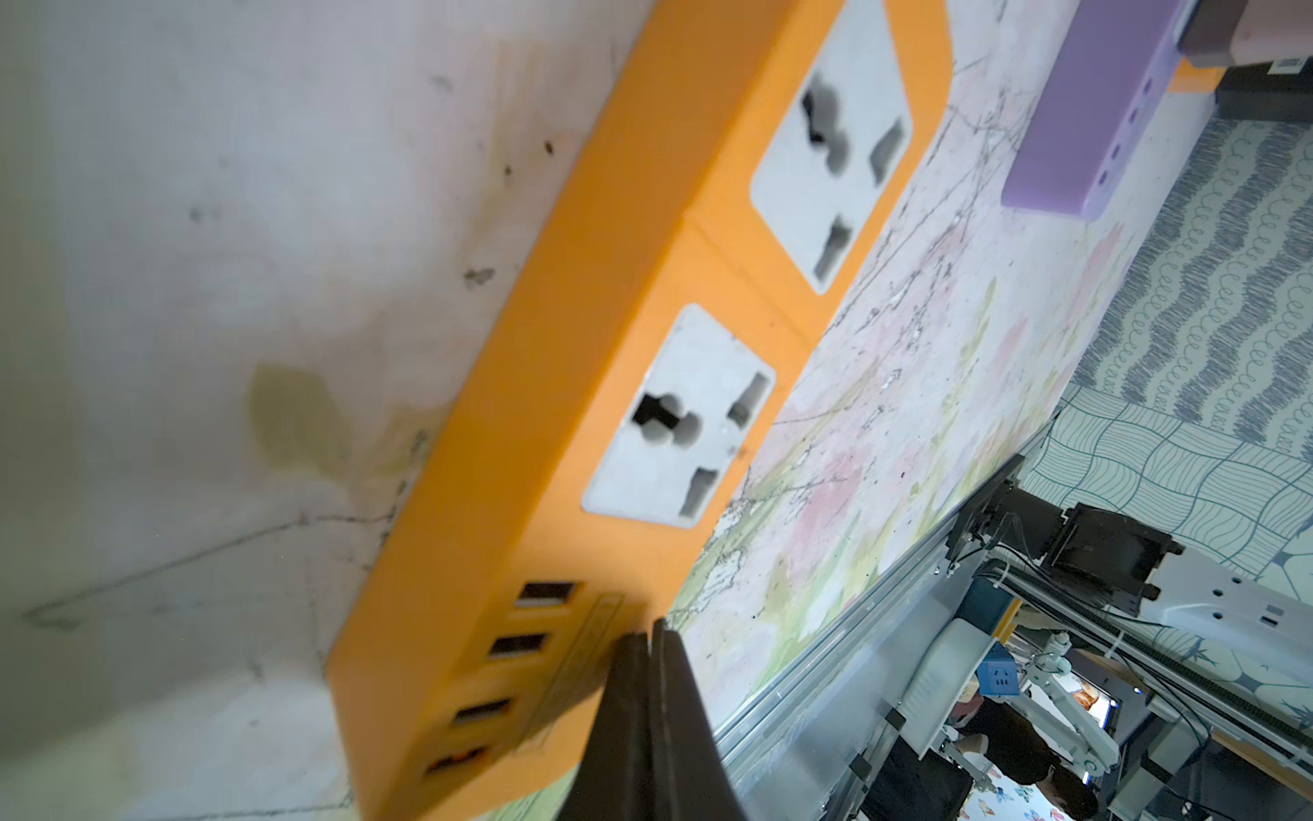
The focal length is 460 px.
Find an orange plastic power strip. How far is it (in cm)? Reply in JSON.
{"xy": [508, 585], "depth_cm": 6.7}
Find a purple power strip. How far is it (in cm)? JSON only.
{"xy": [1119, 58], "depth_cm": 17.6}
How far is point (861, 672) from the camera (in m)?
0.458
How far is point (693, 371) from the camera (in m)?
0.071
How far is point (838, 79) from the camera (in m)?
0.062
